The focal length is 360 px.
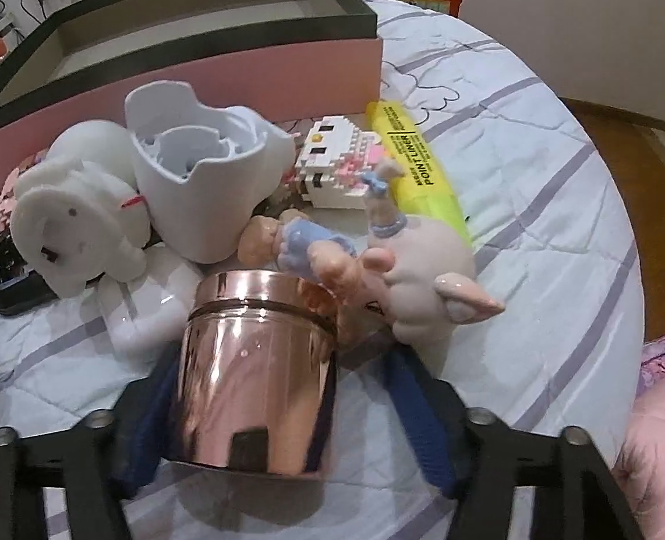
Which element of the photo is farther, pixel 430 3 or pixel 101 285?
pixel 430 3

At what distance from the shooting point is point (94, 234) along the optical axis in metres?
0.096

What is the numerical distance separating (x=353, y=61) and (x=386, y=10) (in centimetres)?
18.6

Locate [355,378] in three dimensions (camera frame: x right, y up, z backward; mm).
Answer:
(8, -36, -115)

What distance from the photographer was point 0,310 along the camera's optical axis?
0.380 feet

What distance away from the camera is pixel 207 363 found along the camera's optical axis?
8.5cm

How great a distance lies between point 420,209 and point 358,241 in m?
0.028

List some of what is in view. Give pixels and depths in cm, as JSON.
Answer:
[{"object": "small doll", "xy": [300, 248], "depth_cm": 10.6}, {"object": "pig figurine", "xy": [421, 272], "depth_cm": 9.5}, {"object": "yellow highlighter", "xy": [416, 160], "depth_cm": 15.3}, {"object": "white brick house", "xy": [340, 165], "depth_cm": 13.6}, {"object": "rose-gold metal can", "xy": [257, 376], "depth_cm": 8.3}]

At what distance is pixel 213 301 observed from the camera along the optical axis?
0.092 m

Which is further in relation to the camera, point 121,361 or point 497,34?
point 497,34

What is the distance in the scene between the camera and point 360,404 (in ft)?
0.364

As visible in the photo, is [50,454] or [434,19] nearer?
[50,454]

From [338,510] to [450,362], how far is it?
62 millimetres

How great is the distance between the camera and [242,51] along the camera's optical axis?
145 mm

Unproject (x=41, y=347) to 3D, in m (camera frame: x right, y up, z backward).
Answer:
(-0.123, -0.035, -0.114)

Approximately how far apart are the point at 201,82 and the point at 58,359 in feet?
0.480

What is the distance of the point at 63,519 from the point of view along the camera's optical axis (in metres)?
0.079

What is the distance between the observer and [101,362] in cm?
11.4
